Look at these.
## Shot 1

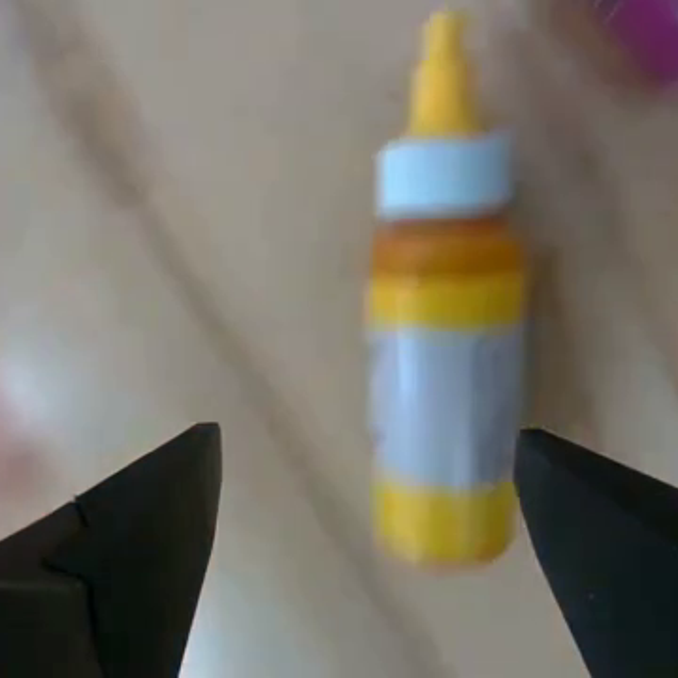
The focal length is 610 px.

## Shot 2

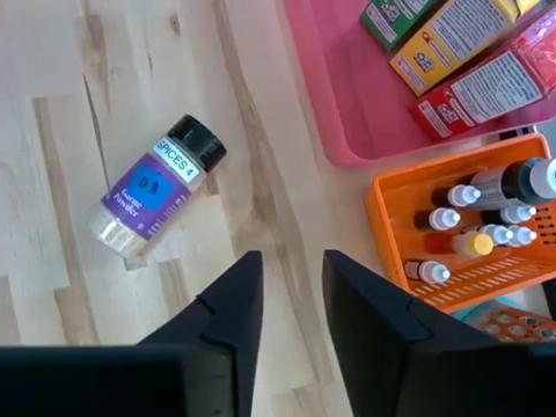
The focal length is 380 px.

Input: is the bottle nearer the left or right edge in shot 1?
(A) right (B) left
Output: A
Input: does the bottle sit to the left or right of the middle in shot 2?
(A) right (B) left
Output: B
